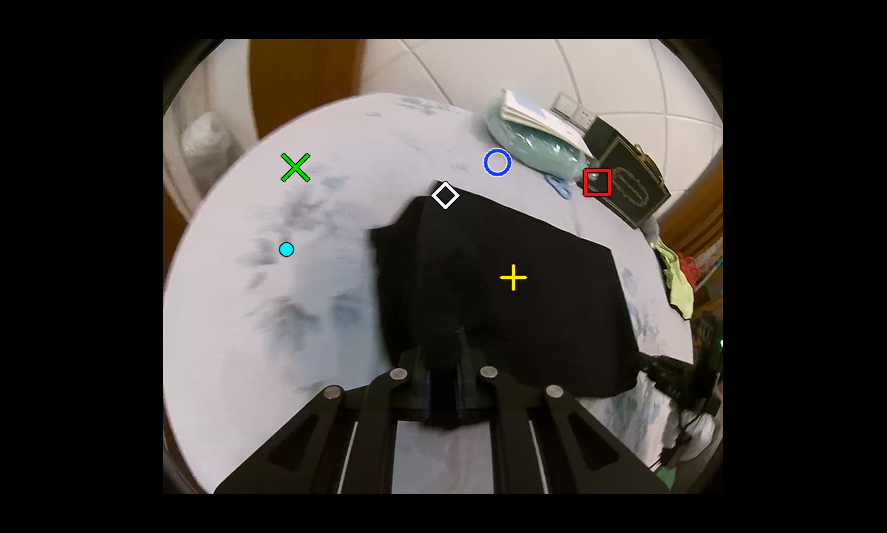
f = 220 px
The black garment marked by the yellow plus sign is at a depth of 20.8 cm.
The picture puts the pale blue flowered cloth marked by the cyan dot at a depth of 17.6 cm.
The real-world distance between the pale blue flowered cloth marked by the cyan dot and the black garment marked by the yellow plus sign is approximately 23.4 cm.
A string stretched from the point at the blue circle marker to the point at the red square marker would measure 27.4 cm.
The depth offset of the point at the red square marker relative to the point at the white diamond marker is 13.3 cm.
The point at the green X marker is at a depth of 22.5 cm.
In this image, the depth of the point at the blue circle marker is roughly 33.5 cm.
